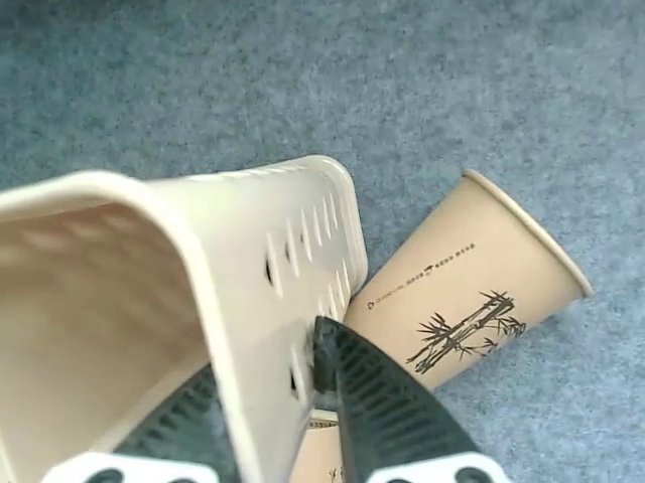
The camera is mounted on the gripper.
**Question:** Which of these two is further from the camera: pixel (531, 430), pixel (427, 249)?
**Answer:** Pixel (531, 430).

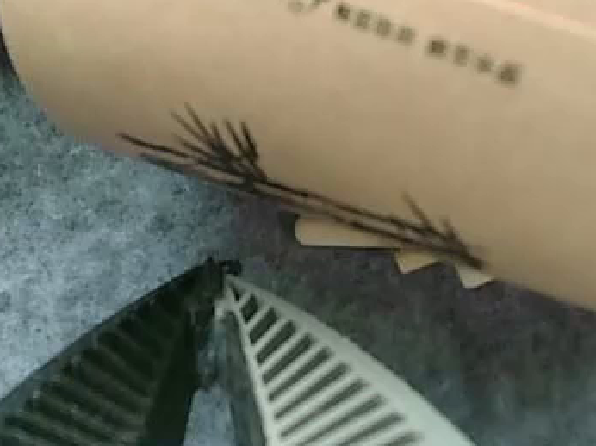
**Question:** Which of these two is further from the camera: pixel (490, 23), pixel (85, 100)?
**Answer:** Pixel (85, 100).

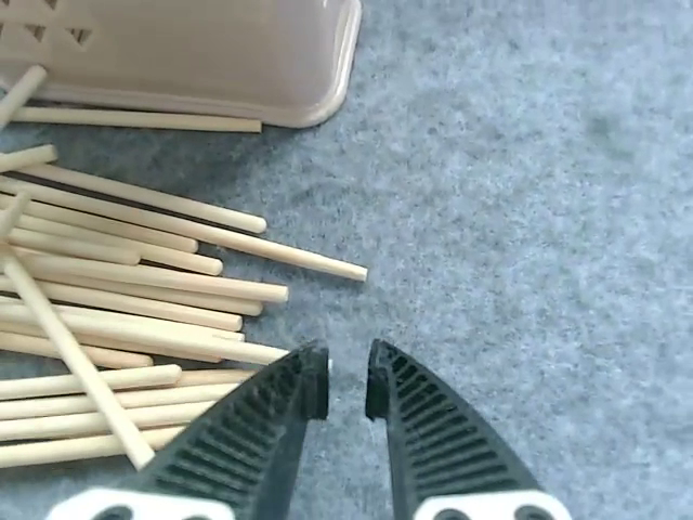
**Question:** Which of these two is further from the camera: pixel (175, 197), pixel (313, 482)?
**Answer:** Pixel (175, 197).

